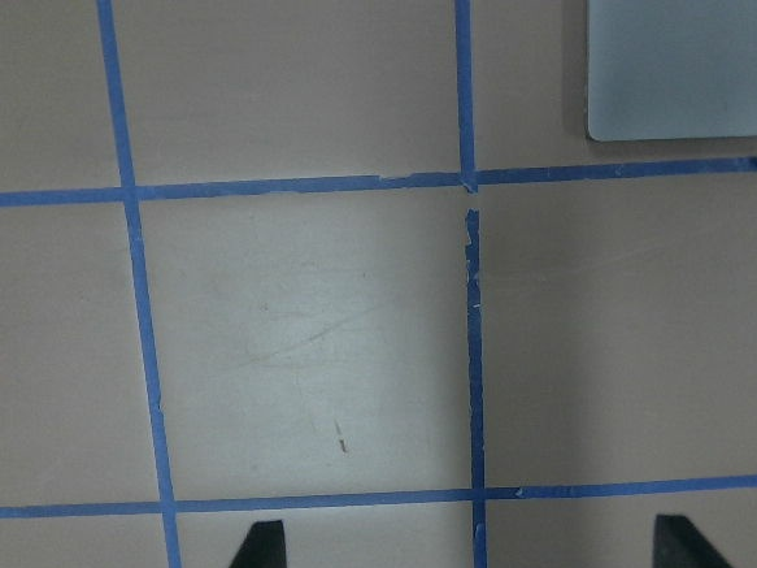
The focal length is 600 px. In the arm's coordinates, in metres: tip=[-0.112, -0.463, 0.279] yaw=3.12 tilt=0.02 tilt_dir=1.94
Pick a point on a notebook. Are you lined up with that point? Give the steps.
Notebook: pixel (708, 64)
Where the gripper would land: (435, 339)
Offset right in the picture ≈ 0.188 m
Offset up in the picture ≈ 0.187 m
Picture right, in the arm's axes = (cos(yaw), sin(yaw)) = (cos(3.12), sin(3.12)) = (-1.000, 0.022)
Picture up, in the arm's axes = (-sin(yaw), cos(yaw)) = (-0.022, -1.000)
Move = offset right · picture right + offset up · picture up = 0.188 · (-1.000, 0.022) + 0.187 · (-0.022, -1.000) = (-0.192, -0.183) m
New position = tip + move = (-0.112, -0.463) + (-0.192, -0.183) = (-0.304, -0.646) m
Distance to move = √((-0.192)² + (-0.183)²) = 0.265 m
Lined up (within 0.02 m)? 0.265 ≥ 0.02, so no
